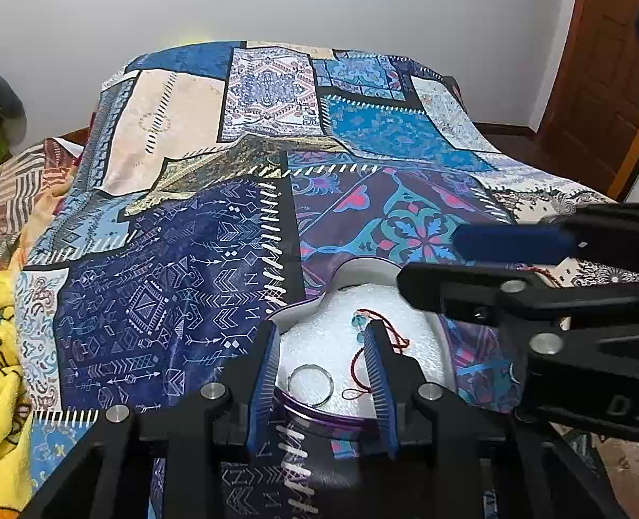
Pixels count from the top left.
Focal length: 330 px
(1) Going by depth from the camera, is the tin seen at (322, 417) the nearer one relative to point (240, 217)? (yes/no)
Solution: yes
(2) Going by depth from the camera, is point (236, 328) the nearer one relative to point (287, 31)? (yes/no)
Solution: yes
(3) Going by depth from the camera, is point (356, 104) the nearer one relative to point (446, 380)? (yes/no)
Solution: no
